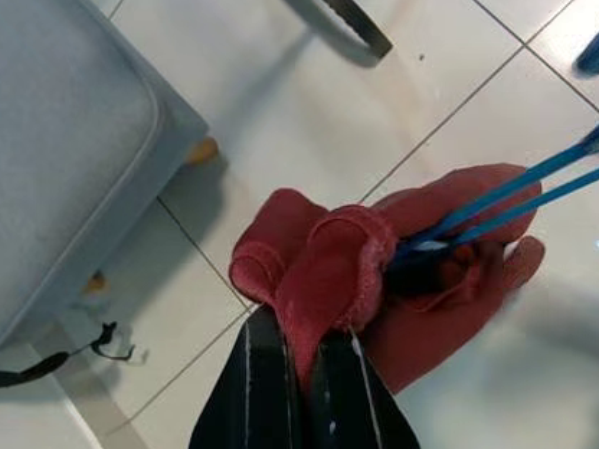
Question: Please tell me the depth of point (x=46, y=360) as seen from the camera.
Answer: 87.8 centimetres.

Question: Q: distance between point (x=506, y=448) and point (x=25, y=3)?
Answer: I'd say 90.1 centimetres.

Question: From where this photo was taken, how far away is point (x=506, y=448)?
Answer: About 88.6 centimetres.

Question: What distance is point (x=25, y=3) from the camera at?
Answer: 69.2 centimetres.

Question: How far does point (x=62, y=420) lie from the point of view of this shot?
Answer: 101.3 centimetres from the camera.

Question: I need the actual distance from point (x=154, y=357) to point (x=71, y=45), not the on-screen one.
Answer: Just about 62.9 centimetres.

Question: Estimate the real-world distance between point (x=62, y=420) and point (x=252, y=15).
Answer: 78.4 centimetres

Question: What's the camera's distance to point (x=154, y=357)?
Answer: I'd estimate 109.3 centimetres.

